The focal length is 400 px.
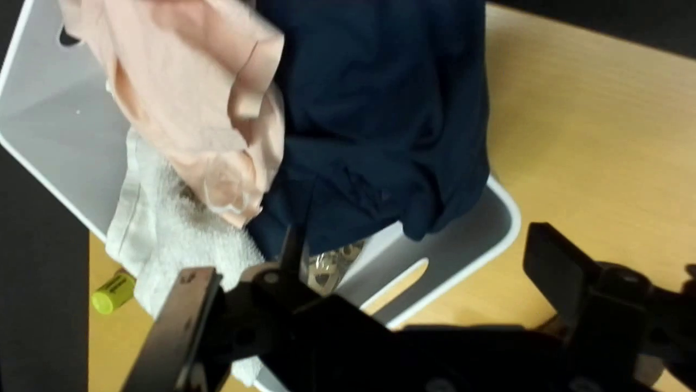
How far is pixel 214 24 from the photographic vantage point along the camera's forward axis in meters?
0.230

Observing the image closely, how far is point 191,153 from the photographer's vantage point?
0.932 feet

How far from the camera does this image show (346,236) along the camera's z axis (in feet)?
1.134

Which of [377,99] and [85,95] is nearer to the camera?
[377,99]

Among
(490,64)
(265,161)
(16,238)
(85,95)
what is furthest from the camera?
(16,238)

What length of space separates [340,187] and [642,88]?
0.932 feet

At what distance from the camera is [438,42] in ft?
0.749

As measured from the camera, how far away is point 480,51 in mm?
230

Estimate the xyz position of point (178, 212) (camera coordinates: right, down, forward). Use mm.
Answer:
(-137, 13, 322)

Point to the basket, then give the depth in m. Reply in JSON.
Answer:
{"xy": [468, 237], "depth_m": 0.321}

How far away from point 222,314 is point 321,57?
18.5cm

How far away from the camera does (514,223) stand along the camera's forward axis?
263 millimetres

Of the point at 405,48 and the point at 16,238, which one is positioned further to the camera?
the point at 16,238

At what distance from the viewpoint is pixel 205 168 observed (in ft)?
1.040

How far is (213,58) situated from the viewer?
229 mm

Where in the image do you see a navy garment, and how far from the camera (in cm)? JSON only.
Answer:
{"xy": [375, 108], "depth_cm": 24.7}

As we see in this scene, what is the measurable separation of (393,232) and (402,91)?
245 mm

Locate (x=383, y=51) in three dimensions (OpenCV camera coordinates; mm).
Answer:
(21, -84, 233)

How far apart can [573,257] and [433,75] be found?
0.135 metres
